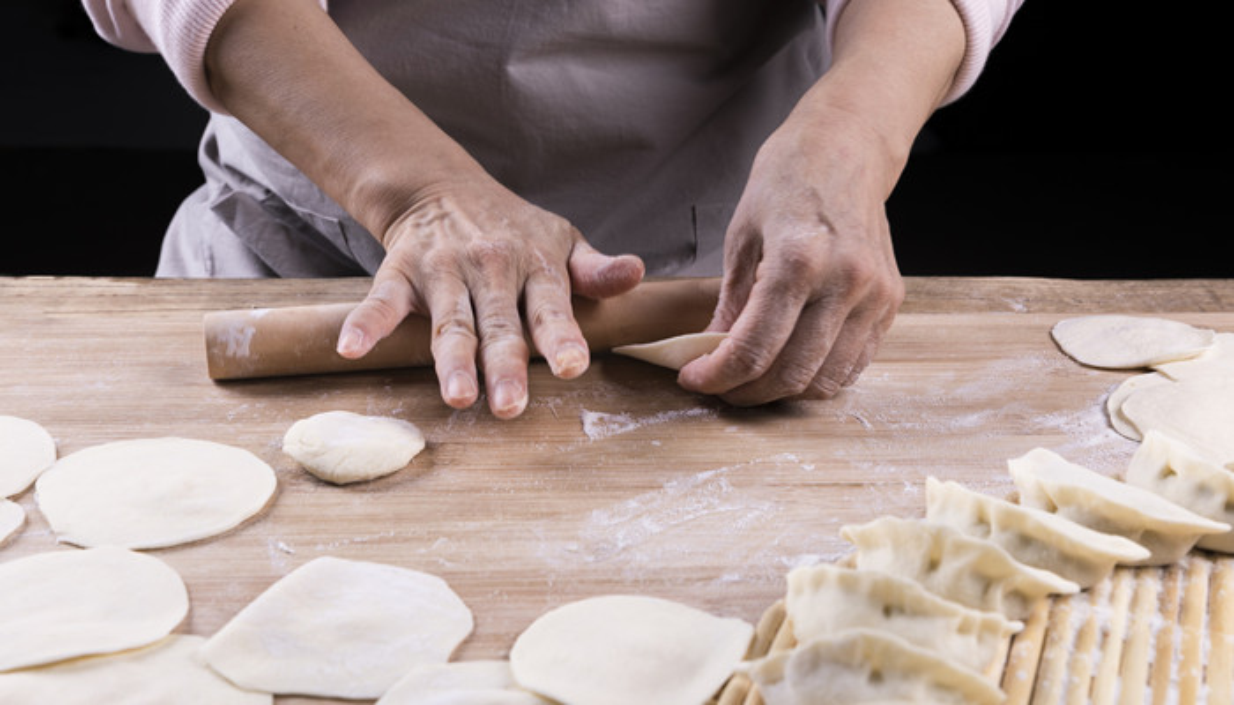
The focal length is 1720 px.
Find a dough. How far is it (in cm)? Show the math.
Position in the image: (339, 631)
Edges: (201, 653), (469, 610)
Span in pixels = sqrt((469 - 201)**2 + (653 - 610)**2) = 271 px
Real span ~ 9.3 cm
Depth = focal length * real span / span in pixels = 1720 * 9.3 / 271 = 59.0 cm
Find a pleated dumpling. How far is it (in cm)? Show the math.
Position in the image: (952, 564)
Edges: (840, 531), (1077, 591)
Span in pixels = sqrt((1077 - 840)**2 + (591 - 531)**2) = 244 px
Real span ~ 8.4 cm
Depth = focal length * real span / span in pixels = 1720 * 8.4 / 244 = 59.2 cm
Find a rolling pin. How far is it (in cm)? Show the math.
Position in the image: (415, 335)
Edges: (207, 349), (714, 307)
Span in pixels = sqrt((714 - 207)**2 + (349 - 307)**2) = 509 px
Real span ~ 22.2 cm
Depth = focal length * real span / span in pixels = 1720 * 22.2 / 509 = 75.0 cm
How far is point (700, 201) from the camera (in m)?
0.913
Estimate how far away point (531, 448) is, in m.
0.704
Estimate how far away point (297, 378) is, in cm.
75.7
